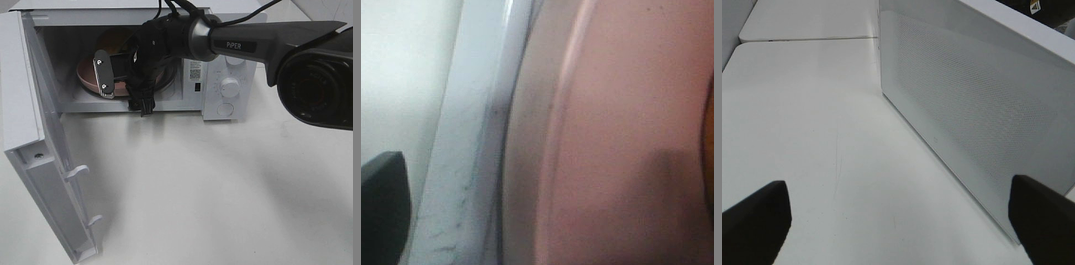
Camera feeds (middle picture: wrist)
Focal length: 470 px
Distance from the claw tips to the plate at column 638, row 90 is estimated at 47 millimeters.
